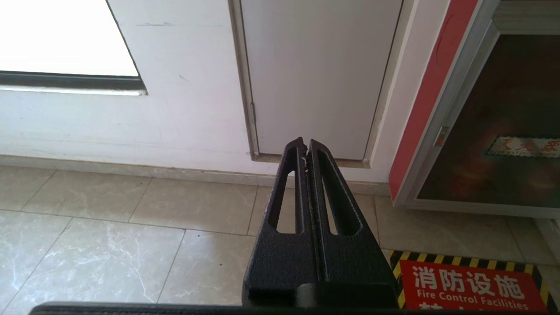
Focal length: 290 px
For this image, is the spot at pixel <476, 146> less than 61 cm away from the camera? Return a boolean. False
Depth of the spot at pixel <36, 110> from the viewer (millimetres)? Roughly 1345 mm.
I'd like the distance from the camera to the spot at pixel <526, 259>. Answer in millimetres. About 1190 mm.
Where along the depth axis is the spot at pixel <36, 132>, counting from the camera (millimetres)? 1454 mm or so.
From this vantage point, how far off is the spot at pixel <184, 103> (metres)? 1.197 m, roughly.
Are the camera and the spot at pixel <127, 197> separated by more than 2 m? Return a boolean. False
